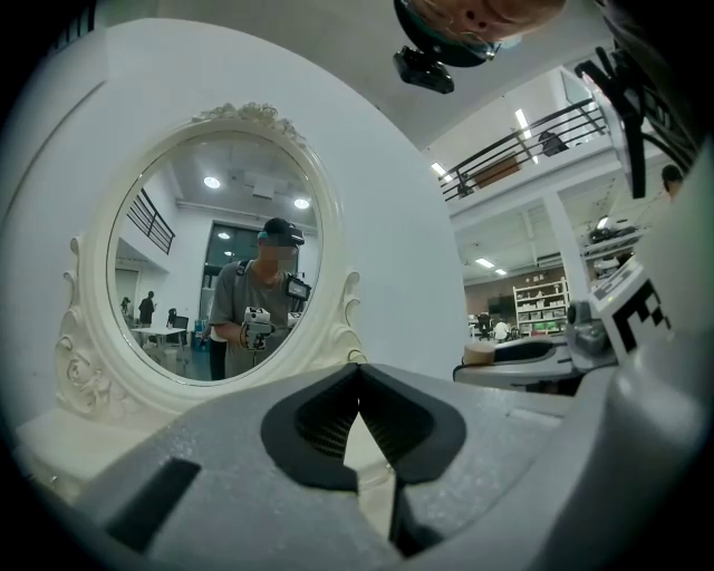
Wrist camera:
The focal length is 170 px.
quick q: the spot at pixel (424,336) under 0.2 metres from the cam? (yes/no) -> No.
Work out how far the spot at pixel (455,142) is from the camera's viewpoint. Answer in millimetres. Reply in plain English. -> Relative to the camera, the spot at pixel (455,142) sits at a depth of 3158 millimetres.
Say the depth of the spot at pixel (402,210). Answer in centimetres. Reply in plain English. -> Along the camera's viewing axis, the spot at pixel (402,210) is 59.8 centimetres out.
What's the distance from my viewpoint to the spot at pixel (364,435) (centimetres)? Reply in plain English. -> Seen from the camera, the spot at pixel (364,435) lies at a depth of 23.8 centimetres.
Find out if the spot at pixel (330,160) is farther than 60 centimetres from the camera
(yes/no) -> No.
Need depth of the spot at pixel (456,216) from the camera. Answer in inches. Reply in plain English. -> The spot at pixel (456,216) is at a depth of 123.3 inches.
